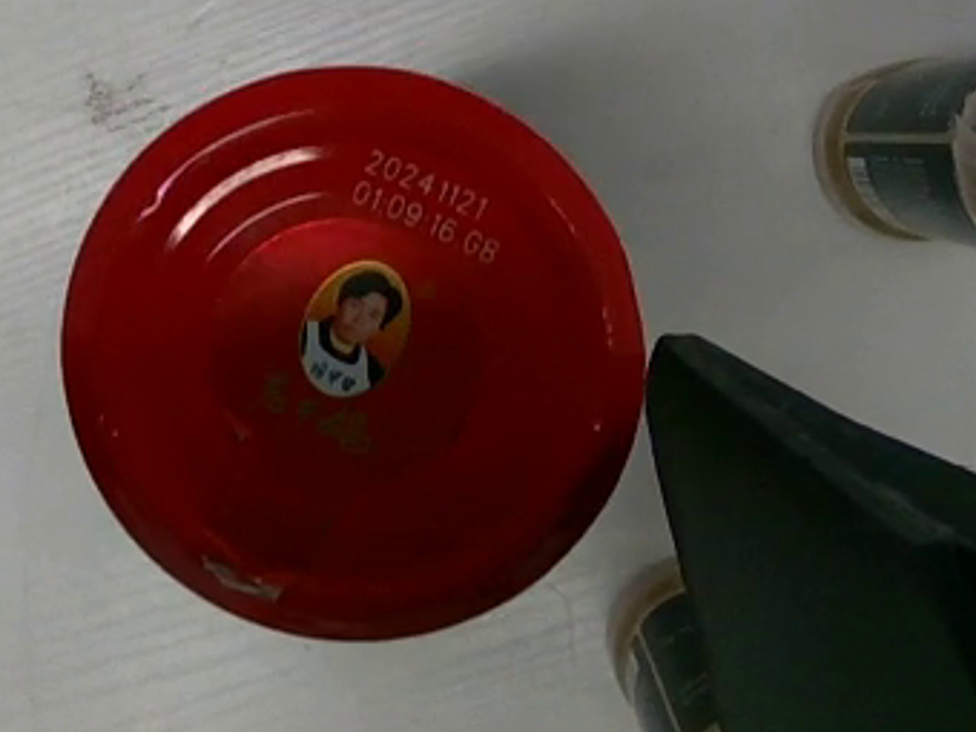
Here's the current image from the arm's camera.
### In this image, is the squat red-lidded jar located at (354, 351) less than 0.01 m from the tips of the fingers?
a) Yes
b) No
b)

